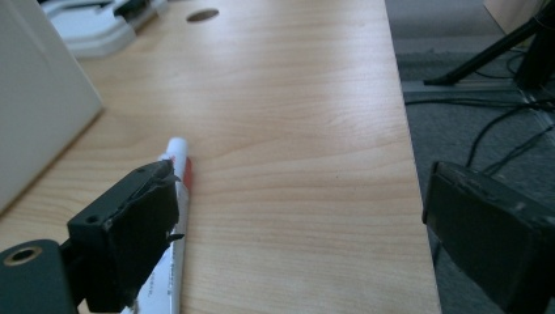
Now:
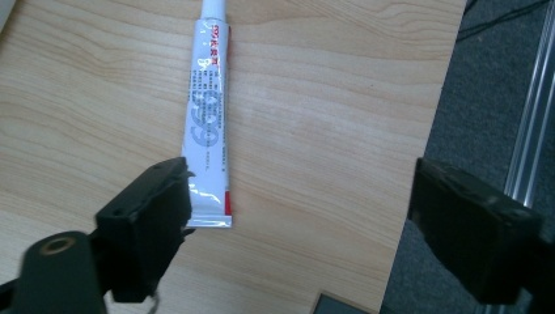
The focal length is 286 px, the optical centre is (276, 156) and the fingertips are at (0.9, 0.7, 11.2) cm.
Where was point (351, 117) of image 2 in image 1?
[323, 210]
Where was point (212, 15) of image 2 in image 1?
[173, 151]
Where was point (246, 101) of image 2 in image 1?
[207, 219]
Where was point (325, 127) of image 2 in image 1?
[295, 227]
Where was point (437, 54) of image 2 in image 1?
[394, 138]
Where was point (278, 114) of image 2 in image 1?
[240, 225]
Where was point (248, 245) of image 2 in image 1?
out of view
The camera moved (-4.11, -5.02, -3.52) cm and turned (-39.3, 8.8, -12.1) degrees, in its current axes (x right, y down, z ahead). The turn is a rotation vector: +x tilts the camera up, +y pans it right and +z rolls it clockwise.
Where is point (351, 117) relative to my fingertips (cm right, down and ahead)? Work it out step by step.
Same point in image 1: (323, 210)
Lens distortion: small
Corrected for the turn = (323, 210) rotated by (39.3, -8.8, 12.1) degrees = (289, 7)
Parallax in y = 7 - 117 = -110 px
Pixels from centre = 7 - 156 = -149 px
Depth = (focal length × move down - pixels from centre × move ahead) / parallax = (286 × (-5.02) - (-149) × (-3.52)) / (-110) = (-1435.72 - 524.48) / (-110) = -1960.2 / (-110) = 17.8 cm
Right of the camera = (x - centre x) × depth / focal length = (351 - 276) × 17.8 / 286 = 4.7 cm
Down from the camera = (y - centre y) × depth / focal length = (117 - 156) × 17.8 / 286 = -2.4 cm
From the fingertips = (right, down, depth) - fingertips = (4.7, -2.4, 17.8) - (0.9, 0.7, 11.2) = (3.8, -3.1, 6.6) cm
Is that point where the fingertips would close? no
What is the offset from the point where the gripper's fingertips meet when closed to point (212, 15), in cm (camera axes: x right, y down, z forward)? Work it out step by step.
Same point in image 1: (173, 151)
Lens distortion: small
Corrected for the turn = (173, 151) rotated by (39.3, -8.8, 12.1) degrees = (101, -142)
Parallax in y = -142 - 15 = -157 px
Pixels from centre = -142 - 156 = -298 px
Depth = (focal length × move down - pixels from centre × move ahead) / parallax = (286 × (-5.02) - (-298) × (-3.52)) / (-157) = (-1435.72 - 1048.96) / (-157) = -2484.68 / (-157) = 15.8 cm
Right of the camera ≈ -3.6 cm
Down from the camera ≈ -7.9 cm
From the fingertips = (right, down, depth) - fingertips = (-3.6, -7.9, 15.8) - (0.9, 0.7, 11.2) = (-4.5, -8.6, 4.6) cm
Is that point where the fingertips would close? no
